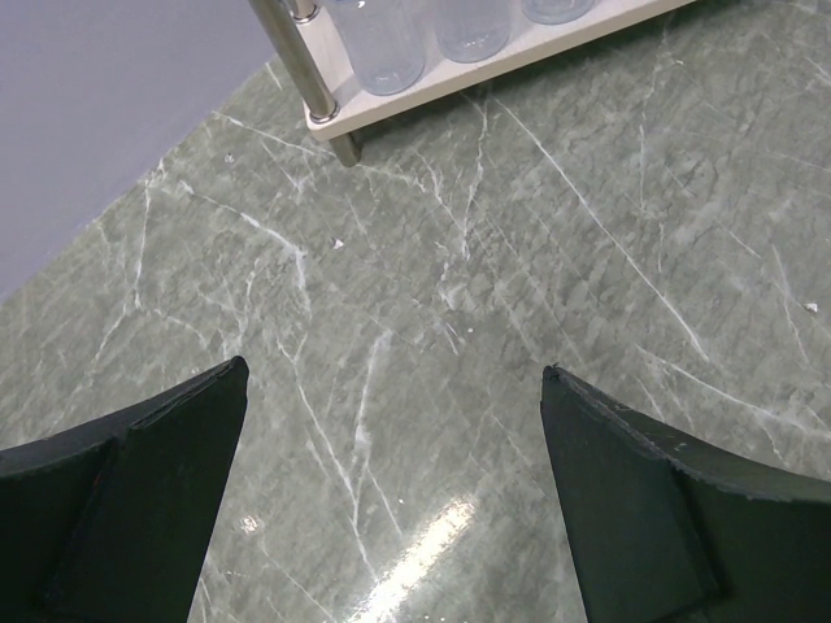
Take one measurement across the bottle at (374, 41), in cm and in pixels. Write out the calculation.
True size ≈ 6.1 cm
Endpoints: (347, 53), (413, 25)
Size in the image = √((413 - 347)² + (53 - 25)²) = 72 px
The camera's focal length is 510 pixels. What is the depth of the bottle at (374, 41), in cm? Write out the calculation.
Distance = focal length · true size / size in the image = 510 · 6.1 / 72 = 43.2 cm
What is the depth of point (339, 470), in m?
0.396
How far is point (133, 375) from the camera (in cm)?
48.5
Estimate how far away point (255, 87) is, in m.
0.621
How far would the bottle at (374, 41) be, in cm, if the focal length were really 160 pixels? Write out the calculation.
Distance = focal length · true size / size in the image = 160 · 6.1 / 72 = 13.6 cm
